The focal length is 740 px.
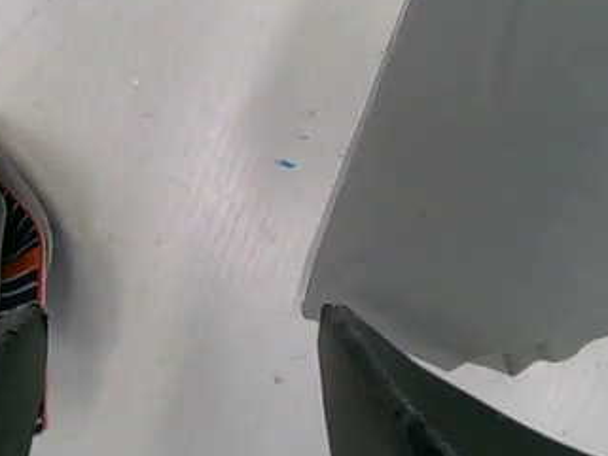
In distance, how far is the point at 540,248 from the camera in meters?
0.239

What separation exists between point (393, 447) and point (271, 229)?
0.160m

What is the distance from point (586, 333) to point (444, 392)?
0.161 meters

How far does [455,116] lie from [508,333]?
0.241ft

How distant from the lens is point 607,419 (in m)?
0.253

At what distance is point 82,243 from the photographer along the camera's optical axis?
0.854 ft

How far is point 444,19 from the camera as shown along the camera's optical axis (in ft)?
0.734

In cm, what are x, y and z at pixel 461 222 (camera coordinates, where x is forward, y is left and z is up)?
(24.0, -4.9, 0.2)

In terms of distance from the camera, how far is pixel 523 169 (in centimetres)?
23.3

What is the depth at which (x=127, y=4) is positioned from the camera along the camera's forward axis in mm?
235

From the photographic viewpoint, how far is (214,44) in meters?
0.235

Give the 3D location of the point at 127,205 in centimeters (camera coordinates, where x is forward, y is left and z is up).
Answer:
(25.4, 6.2, 0.8)

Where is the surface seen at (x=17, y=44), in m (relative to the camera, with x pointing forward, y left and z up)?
(0.243, 0.099, 0.063)

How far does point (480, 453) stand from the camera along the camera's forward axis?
8.0 cm

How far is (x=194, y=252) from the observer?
0.256 meters

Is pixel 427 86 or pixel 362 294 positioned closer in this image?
pixel 427 86

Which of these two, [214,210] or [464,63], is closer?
[464,63]

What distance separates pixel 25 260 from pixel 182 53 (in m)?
0.086

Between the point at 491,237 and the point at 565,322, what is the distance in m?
0.036

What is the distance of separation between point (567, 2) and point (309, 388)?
0.491 feet

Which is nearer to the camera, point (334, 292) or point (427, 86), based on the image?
point (427, 86)
